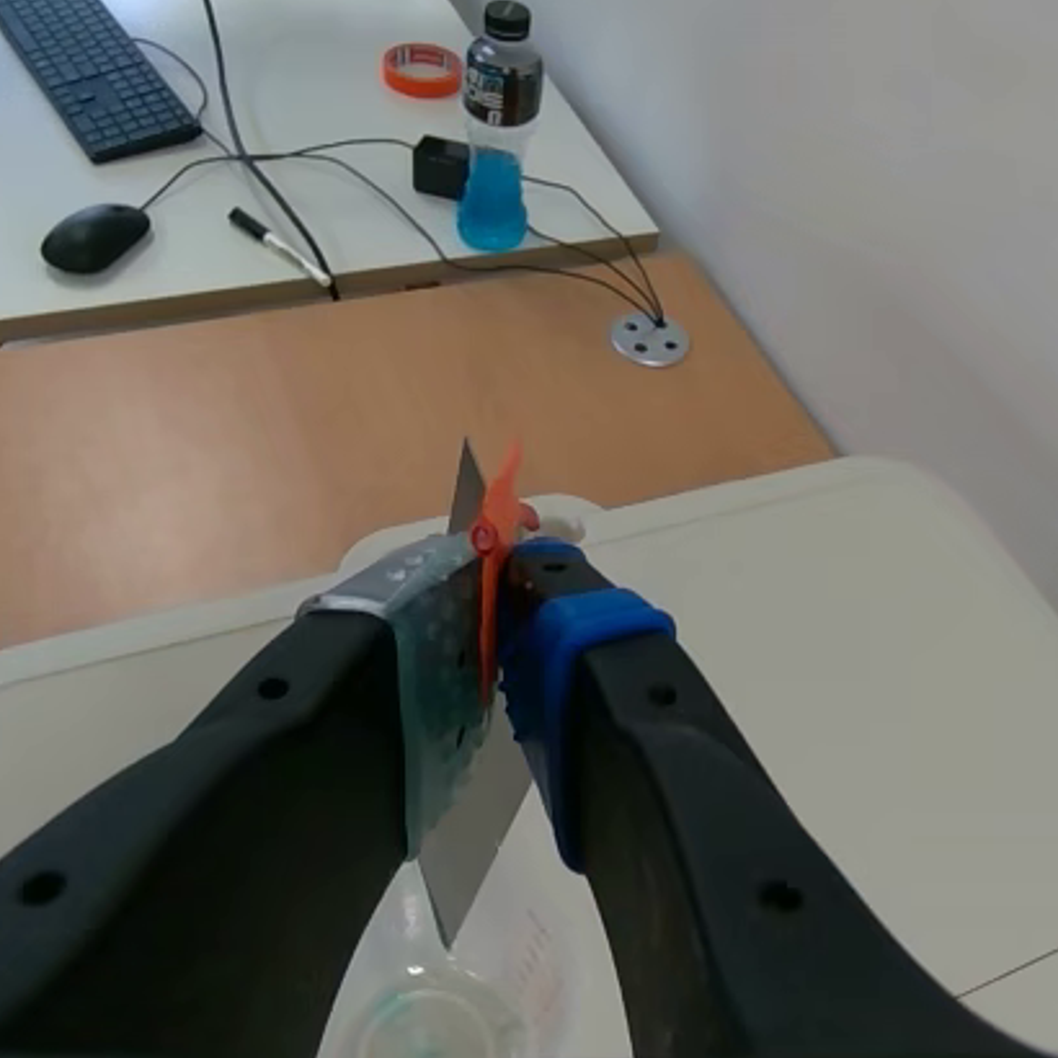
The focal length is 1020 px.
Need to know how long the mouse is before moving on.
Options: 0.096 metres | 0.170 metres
0.096 metres
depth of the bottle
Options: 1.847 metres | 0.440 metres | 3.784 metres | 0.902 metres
0.902 metres
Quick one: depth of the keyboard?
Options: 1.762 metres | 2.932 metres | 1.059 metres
1.059 metres
